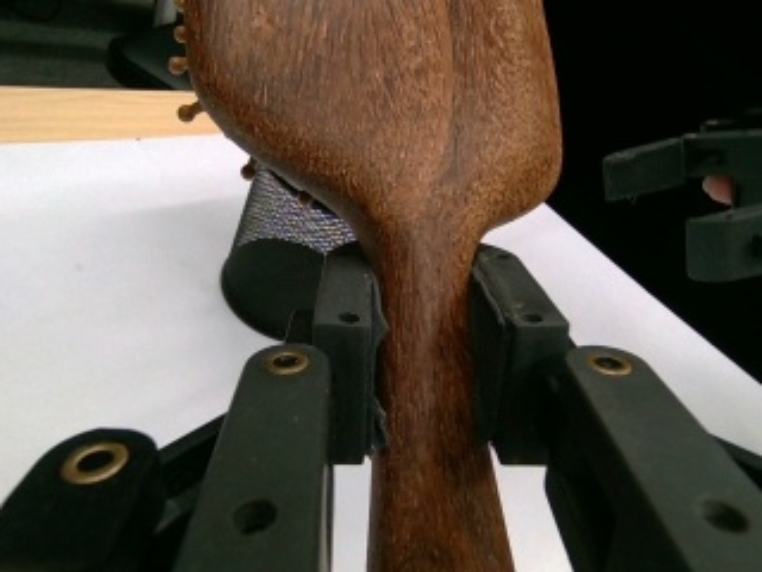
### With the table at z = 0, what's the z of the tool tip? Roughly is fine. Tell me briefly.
The drop is 15 cm.

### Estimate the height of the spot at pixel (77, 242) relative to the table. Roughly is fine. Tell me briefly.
Its height is 0 cm.

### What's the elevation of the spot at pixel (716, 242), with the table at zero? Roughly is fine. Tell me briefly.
Its height is 17 cm.

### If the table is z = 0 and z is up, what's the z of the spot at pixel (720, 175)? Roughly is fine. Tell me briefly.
Its height is 17 cm.

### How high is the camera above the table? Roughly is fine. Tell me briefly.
The camera is at 22 cm.

